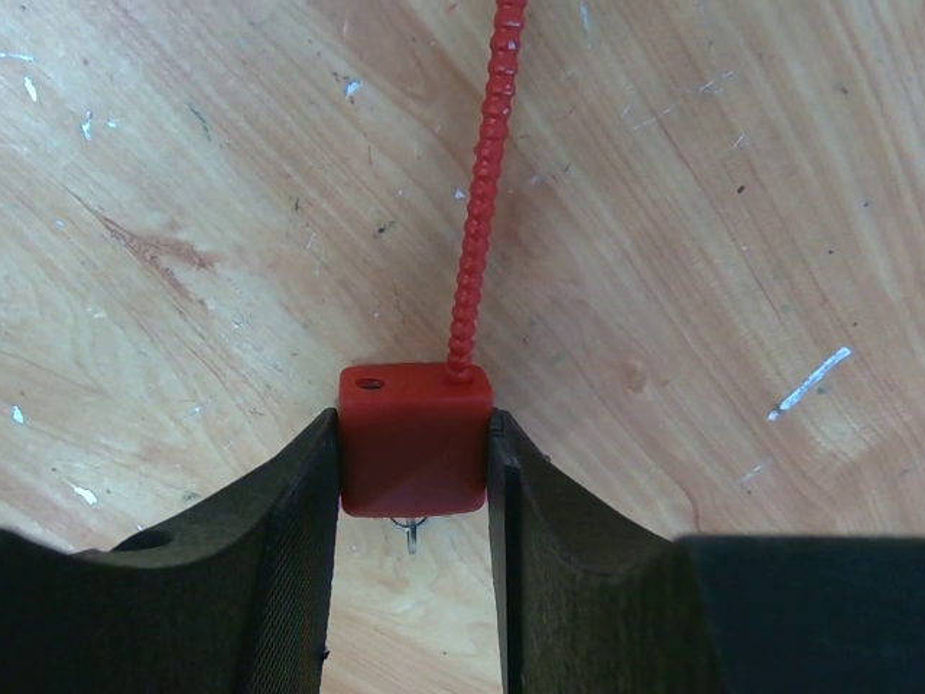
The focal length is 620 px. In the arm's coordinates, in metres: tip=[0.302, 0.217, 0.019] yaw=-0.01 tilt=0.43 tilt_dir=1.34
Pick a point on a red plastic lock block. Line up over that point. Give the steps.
Red plastic lock block: at (412, 418)
Going straight down, the gripper lands at: (419, 424)
Offset right in the image: about -0.002 m
Offset up in the image: about 0.012 m
Image right, in the arm's axes = (cos(yaw), sin(yaw)) = (cos(-0.01), sin(-0.01)) = (1.000, -0.010)
Image up, in the arm's axes = (-sin(yaw), cos(yaw)) = (0.010, 1.000)
Move = offset right * image right + offset up * image up = -0.002 * (1.000, -0.010) + 0.012 * (0.010, 1.000) = (-0.002, 0.012) m
Target = tip + move = (0.302, 0.217) + (-0.002, 0.012) = (0.300, 0.229) m
Distance to move = sqrt((-0.002)^2 + 0.012^2) = 0.012 m
Lined up to begin with (within 0.02 m)? 0.012 < 0.02, so yes
